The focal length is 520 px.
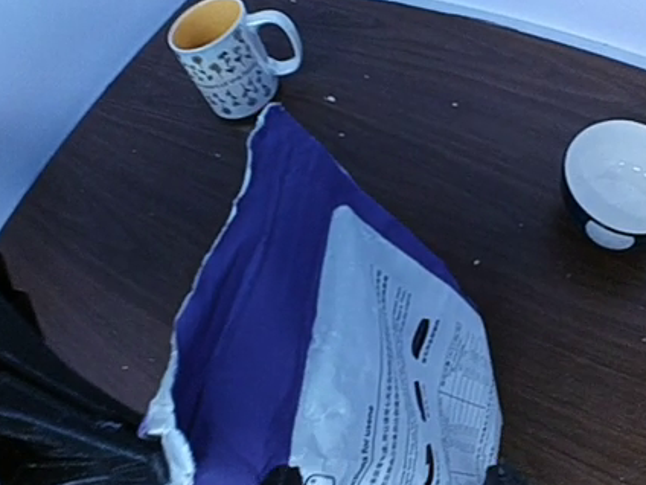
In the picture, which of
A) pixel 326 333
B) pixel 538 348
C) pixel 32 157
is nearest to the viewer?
pixel 326 333

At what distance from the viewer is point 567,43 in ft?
1.681

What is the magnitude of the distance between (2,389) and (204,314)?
63 millimetres

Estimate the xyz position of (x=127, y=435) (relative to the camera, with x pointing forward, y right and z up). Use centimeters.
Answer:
(12.8, -5.4, -5.2)

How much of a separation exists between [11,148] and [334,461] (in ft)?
2.344

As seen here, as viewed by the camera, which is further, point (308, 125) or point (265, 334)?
point (308, 125)

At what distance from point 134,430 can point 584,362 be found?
1.159 ft

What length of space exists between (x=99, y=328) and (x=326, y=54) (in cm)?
41.1

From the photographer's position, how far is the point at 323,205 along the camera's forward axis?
0.183 metres

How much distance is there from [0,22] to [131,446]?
68.9 cm

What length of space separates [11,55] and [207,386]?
69.3 centimetres

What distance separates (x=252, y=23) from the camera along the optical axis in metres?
0.501

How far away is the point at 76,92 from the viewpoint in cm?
72.2

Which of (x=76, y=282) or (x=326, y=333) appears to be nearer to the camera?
(x=326, y=333)

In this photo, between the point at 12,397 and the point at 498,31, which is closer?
the point at 12,397

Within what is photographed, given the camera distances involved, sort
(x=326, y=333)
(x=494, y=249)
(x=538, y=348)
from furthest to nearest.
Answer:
(x=494, y=249)
(x=538, y=348)
(x=326, y=333)

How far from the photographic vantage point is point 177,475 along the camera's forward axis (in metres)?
0.126

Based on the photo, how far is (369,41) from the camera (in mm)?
592

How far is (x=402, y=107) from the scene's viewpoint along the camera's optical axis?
53.1cm

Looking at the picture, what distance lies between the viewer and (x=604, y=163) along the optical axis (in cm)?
39.6

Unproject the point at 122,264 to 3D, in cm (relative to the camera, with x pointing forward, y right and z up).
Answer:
(54.5, -22.2, -2.6)

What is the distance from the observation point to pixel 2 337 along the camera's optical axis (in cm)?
13.5

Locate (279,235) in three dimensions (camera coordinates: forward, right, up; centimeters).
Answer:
(16.0, -1.3, 0.2)
